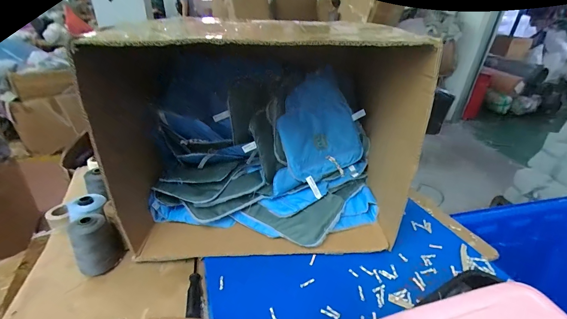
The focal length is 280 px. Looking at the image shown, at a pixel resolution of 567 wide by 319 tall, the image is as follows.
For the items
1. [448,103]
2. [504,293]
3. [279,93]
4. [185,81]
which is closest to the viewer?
[504,293]

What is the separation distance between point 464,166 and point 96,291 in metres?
2.033

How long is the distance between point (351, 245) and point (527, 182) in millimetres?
1622

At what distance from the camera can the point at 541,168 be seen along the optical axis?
5.215ft

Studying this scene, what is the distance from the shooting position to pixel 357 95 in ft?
2.540

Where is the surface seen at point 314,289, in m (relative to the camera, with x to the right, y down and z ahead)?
(0.057, 0.243, 0.524)

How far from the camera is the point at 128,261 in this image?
1.874ft

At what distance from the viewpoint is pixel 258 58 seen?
0.662 metres

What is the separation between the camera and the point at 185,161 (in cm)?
64.6

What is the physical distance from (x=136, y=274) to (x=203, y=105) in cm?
38.5

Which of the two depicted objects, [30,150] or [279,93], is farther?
[30,150]

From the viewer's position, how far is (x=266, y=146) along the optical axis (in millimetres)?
644

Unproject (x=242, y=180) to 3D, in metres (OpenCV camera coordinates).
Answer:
(-0.103, 0.053, 0.698)

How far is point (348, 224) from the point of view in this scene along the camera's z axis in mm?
634

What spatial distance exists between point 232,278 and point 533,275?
3.708 feet

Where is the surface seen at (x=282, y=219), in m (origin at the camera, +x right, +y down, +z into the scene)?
(-0.001, 0.134, 0.625)

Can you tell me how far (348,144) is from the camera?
0.739 m

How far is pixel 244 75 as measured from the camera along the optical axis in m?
0.662

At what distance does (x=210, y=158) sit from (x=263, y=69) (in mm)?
251

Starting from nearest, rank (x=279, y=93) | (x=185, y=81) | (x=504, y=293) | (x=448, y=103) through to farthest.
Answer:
1. (x=504, y=293)
2. (x=185, y=81)
3. (x=279, y=93)
4. (x=448, y=103)

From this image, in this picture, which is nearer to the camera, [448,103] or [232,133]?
[232,133]

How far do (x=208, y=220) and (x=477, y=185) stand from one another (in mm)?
1822

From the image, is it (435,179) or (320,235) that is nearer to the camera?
(320,235)
